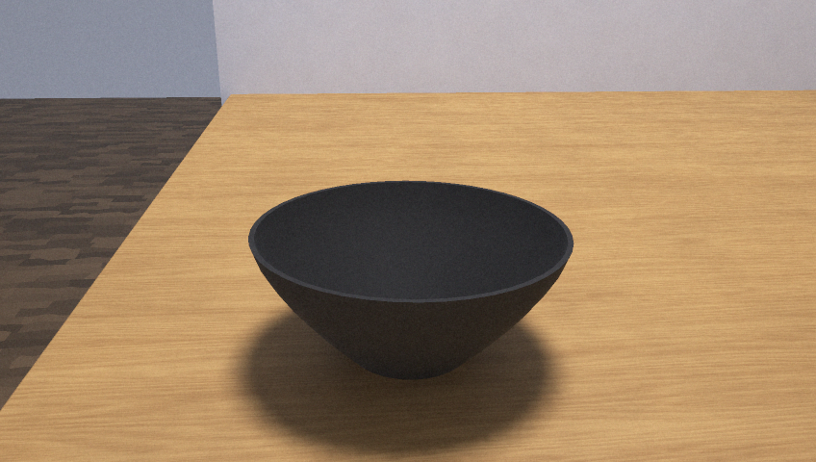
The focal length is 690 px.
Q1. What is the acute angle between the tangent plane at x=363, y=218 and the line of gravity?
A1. 30°

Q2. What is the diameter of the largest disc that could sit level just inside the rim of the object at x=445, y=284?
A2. 4.8 inches

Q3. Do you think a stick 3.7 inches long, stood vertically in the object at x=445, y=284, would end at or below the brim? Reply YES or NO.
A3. NO

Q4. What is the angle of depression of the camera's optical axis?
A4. 22°

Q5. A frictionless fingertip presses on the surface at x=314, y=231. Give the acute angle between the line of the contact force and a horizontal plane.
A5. 31°

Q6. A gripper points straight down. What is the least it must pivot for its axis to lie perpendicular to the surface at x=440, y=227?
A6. 57°

